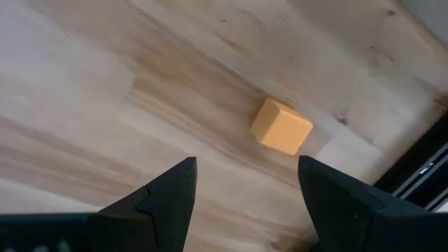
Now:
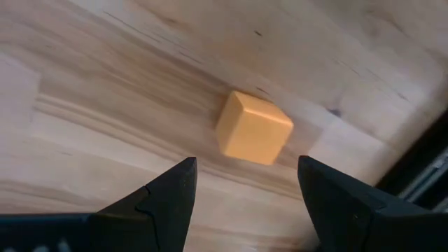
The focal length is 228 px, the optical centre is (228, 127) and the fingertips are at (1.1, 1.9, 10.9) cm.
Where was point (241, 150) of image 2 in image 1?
[274, 141]
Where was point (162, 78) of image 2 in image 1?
[219, 85]
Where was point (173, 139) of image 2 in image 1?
[218, 131]
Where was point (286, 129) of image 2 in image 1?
[307, 130]
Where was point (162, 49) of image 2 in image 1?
[224, 63]
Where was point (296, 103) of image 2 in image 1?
[313, 112]
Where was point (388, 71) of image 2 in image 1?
[386, 93]
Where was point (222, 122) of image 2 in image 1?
[257, 120]
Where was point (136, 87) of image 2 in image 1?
[199, 90]
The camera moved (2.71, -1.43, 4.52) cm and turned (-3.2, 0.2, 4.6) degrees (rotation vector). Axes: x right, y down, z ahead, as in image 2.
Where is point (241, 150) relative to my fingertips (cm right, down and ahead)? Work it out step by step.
In image 1: (274, 141)
Lens distortion: small
Without the rotation = (274, 141) rotated by (3.2, -0.2, -4.6) degrees = (274, 125)
Disparity in x = 274 − 241 = 33 px
Pixels from centre = 274 − 228 = 46 px
Depth = (focal length × move right − pixels from centre × move ahead) ÷ disparity = (228 × 2.71 − 46 × 4.52) ÷ 33 = (617.88 − 207.92) ÷ 33 = 409.96 ÷ 33 = 12.4 cm
Right of the camera = (x − centre x) × depth ÷ focal length = (241 − 228) × 12.4 ÷ 228 = 0.7 cm
Down from the camera = (y − centre y) × depth ÷ focal length = (150 − 127) × 12.4 ÷ 228 = 1.3 cm
From the fingertips = (right, down, depth) − fingertips = (0.7, 1.3, 12.4) − (1.1, 1.9, 10.9) = (-0.4, -0.6, 1.5) cm
If I closed now, would that point be between the fingertips? no
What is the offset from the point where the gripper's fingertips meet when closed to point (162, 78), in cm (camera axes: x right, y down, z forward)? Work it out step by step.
In image 1: (219, 85)
Lens distortion: small
Without the rotation = (219, 85) rotated by (3.2, -0.2, -4.6) degrees = (214, 73)
Disparity in x = 214 − 162 = 52 px
Pixels from centre = 214 − 228 = -14 px
Depth = (focal length × move right − pixels from centre × move ahead) ÷ disparity = (228 × 2.71 − (-14) × 4.52) ÷ 52 = (617.88 − (-63.28)) ÷ 52 = 681.16 ÷ 52 = 13.1 cm
Right of the camera = (x − centre x) × depth ÷ focal length = (162 − 228) × 13.1 ÷ 228 = -3.8 cm
Down from the camera = (y − centre y) × depth ÷ focal length = (78 − 127) × 13.1 ÷ 228 = -2.8 cm
From the fingertips = (right, down, depth) − fingertips = (-3.8, -2.8, 13.1) − (1.1, 1.9, 10.9) = (-4.9, -4.7, 2.2) cm
If I closed now, would that point be between the fingertips? no
